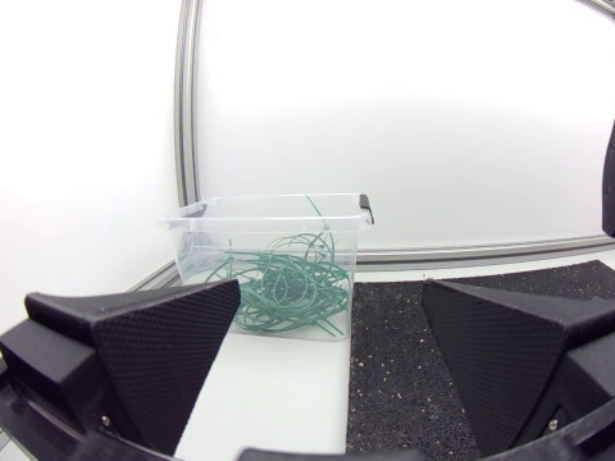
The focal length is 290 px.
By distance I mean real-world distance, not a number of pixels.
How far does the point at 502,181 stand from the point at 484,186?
51 millimetres

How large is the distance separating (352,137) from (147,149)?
0.42 meters

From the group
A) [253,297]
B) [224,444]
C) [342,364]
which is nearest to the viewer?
[224,444]

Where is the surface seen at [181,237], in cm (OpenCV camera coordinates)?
(-16.8, 1.1, 36.2)

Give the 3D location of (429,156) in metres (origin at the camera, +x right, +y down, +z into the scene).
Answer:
(0.258, -0.154, 0.562)

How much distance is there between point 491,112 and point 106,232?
793 mm

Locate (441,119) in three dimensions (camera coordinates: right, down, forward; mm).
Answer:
(282, -233, 537)

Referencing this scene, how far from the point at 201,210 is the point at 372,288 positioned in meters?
0.32

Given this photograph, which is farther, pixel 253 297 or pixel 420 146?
pixel 420 146

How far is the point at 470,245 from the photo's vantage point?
58.3cm

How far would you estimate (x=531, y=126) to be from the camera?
49.9 centimetres

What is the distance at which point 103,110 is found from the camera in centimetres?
36.2

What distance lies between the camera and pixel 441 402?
0.744 ft

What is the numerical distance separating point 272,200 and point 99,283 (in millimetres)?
333

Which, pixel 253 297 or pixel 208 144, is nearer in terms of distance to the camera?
pixel 253 297

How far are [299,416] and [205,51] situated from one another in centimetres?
72.5

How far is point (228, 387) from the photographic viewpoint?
291mm

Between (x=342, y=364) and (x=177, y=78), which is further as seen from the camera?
(x=177, y=78)

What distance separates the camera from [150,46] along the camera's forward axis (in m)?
0.44

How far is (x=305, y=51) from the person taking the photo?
54.0cm

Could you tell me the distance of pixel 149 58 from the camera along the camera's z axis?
44.7 centimetres

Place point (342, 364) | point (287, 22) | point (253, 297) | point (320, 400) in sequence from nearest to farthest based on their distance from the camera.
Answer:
point (320, 400) → point (342, 364) → point (253, 297) → point (287, 22)

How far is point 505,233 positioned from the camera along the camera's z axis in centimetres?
57.6
